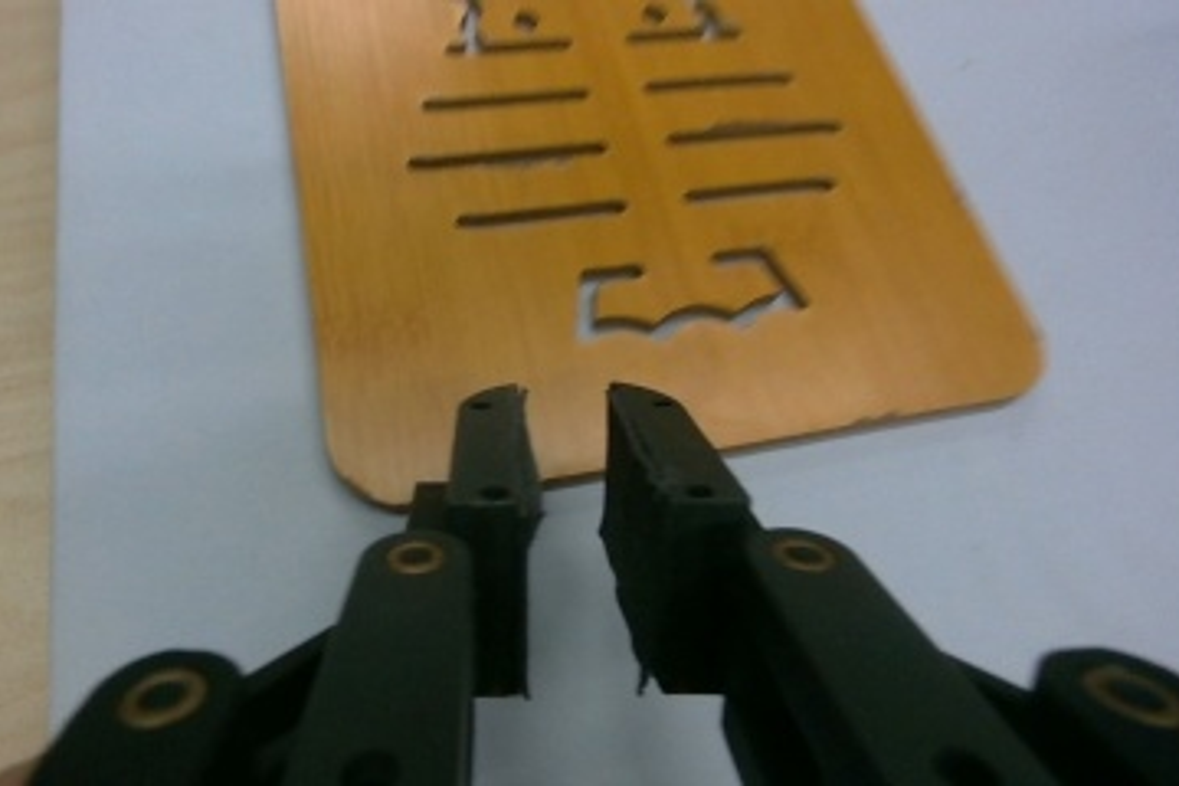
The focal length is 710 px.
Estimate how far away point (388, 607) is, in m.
0.06
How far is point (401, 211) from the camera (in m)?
0.14
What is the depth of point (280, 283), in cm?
13.3
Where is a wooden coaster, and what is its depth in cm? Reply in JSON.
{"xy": [630, 191], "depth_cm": 14.6}
